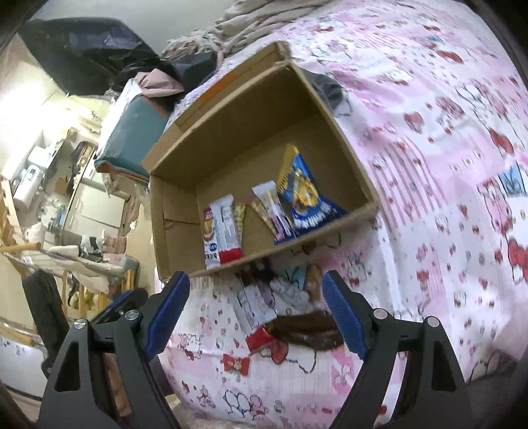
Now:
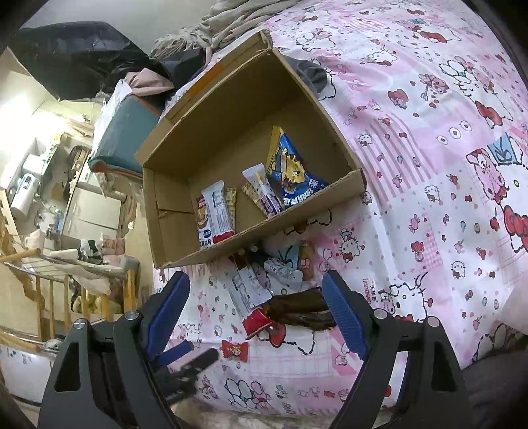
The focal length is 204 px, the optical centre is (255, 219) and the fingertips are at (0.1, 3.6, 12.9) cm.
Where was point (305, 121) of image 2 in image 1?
[320, 140]
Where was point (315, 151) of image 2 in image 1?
[328, 173]
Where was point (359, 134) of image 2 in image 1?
[373, 157]
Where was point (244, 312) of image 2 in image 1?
[247, 329]
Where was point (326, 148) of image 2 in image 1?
[340, 170]
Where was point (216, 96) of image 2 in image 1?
[229, 107]
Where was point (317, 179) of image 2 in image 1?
[331, 203]
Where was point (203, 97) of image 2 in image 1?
[216, 108]
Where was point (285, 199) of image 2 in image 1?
[295, 220]
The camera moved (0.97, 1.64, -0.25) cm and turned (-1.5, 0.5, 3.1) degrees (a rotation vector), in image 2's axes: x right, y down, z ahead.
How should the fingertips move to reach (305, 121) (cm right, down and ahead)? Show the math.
In image 1: (320, 140)
Lens distortion: too large to triangulate
Estimated depth ≈ 25.6 cm
Right of the camera ≈ 7.0 cm
Down from the camera ≈ -13.7 cm
Offset = (right, down, depth) - fingertips = (7.0, -13.7, 25.6) - (0.1, 3.6, 12.9) = (6.9, -17.3, 12.7) cm
If I closed now, would that point be between the fingertips? no
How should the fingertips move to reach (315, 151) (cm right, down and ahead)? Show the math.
In image 1: (328, 173)
Lens distortion: too large to triangulate
Estimated depth ≈ 24.6 cm
Right of the camera ≈ 7.8 cm
Down from the camera ≈ -8.8 cm
Offset = (right, down, depth) - fingertips = (7.8, -8.8, 24.6) - (0.1, 3.6, 12.9) = (7.7, -12.4, 11.7) cm
If I closed now, would that point be between the fingertips? no
